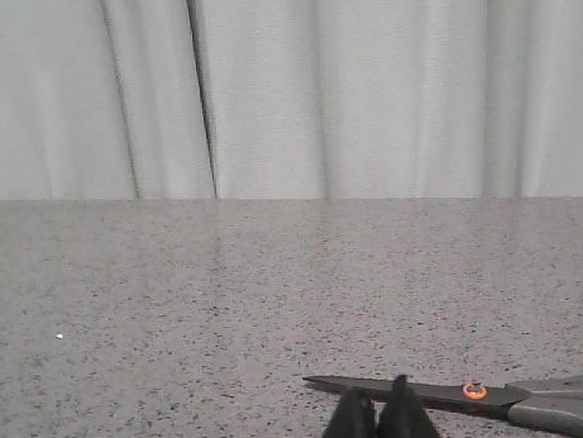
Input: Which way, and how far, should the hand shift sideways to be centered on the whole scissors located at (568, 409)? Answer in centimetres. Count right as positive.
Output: 8.5
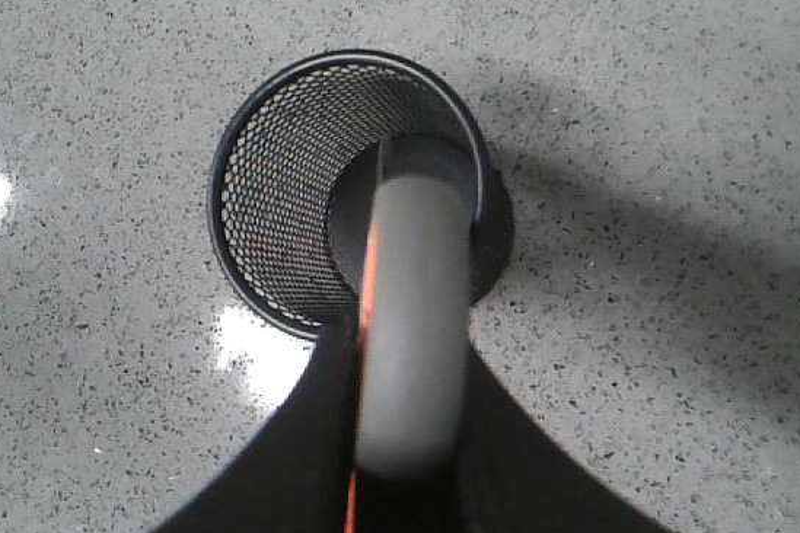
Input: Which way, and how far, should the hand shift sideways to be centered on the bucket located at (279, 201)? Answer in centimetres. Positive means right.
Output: -4.0
